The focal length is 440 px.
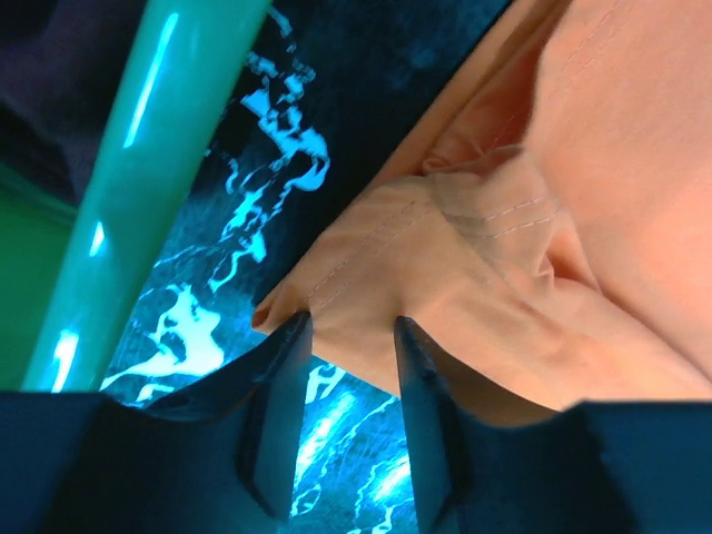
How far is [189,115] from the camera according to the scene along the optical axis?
55 mm

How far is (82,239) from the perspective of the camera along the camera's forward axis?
0.061 meters

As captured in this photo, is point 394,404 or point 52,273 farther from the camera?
point 394,404

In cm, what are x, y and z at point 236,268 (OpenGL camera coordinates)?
(-3.9, 0.1, -13.9)

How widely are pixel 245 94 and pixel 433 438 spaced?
0.307 ft

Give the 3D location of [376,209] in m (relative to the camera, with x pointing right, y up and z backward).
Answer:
(0.006, 0.018, -0.130)

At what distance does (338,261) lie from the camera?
137 millimetres

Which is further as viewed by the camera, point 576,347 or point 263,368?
point 576,347

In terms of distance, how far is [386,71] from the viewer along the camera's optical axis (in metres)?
0.114

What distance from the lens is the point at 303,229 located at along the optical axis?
0.135 metres

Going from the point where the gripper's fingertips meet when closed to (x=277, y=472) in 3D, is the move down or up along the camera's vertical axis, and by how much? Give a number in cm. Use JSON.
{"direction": "down", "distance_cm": 1.9}

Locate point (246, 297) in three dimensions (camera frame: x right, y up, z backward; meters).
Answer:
(-0.037, -0.009, -0.145)

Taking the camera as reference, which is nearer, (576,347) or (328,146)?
(328,146)

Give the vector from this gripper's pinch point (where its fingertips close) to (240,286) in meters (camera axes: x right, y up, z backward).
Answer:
(-0.036, 0.014, 0.007)

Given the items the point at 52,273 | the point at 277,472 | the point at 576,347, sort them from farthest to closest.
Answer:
the point at 576,347, the point at 52,273, the point at 277,472

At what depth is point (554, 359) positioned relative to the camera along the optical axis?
6.85 inches

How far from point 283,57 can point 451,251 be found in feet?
0.246

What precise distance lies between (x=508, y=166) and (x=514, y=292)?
5.0 centimetres

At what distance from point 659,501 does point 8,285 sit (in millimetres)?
119

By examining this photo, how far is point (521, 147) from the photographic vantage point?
11.6 centimetres

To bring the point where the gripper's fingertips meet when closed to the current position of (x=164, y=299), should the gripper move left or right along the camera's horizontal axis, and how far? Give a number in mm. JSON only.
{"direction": "left", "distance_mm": 61}

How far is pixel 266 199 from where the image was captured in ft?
0.420

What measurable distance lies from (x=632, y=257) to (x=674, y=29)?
7.4 centimetres

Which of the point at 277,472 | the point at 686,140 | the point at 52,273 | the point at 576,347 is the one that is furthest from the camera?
the point at 576,347

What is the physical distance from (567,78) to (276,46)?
0.257 ft

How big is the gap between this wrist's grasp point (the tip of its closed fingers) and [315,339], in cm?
1.4

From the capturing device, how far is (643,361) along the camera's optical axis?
0.586 ft
